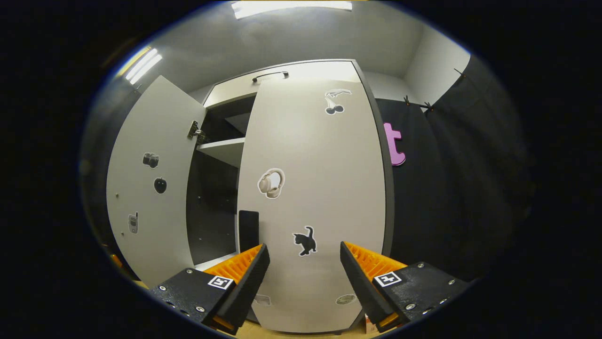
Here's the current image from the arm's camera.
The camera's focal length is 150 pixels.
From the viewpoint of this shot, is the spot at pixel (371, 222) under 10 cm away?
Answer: No.
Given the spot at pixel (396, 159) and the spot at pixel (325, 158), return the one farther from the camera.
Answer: The spot at pixel (396, 159).
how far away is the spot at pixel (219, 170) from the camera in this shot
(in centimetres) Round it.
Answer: Approx. 49 cm.
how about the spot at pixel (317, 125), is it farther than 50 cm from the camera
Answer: No.
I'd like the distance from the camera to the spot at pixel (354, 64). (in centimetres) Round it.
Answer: Approx. 31 cm.
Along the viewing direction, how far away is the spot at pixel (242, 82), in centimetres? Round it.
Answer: Approx. 37 cm.
